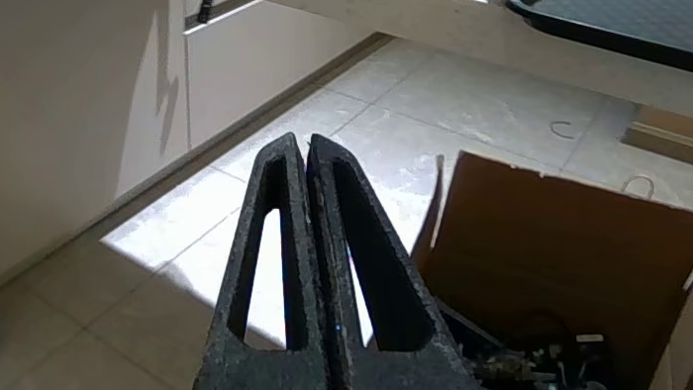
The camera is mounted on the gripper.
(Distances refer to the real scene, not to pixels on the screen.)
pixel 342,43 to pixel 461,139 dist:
49.4 centimeters
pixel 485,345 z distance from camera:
115.4 centimeters
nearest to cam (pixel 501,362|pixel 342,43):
pixel 501,362
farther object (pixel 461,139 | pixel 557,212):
pixel 461,139
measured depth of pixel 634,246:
110.9 centimeters
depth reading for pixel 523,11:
40.3 centimeters
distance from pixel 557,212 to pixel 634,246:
12.5 centimeters
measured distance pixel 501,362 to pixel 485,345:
6.9 centimeters
